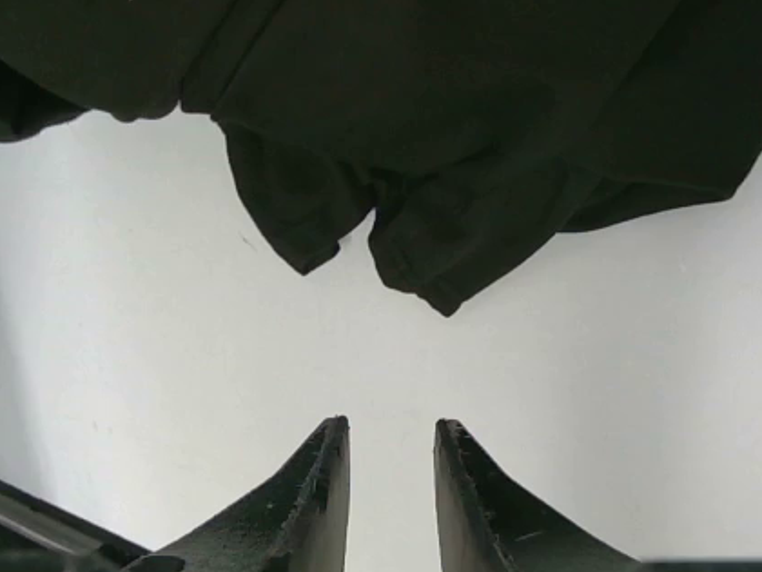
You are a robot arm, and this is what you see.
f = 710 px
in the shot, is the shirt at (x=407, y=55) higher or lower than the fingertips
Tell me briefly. The shirt at (x=407, y=55) is higher in the shot.
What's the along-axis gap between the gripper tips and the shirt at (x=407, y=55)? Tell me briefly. It's 146 mm.
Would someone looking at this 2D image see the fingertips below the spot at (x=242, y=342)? Yes.
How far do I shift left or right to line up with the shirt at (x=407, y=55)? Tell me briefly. 5 mm right or so.
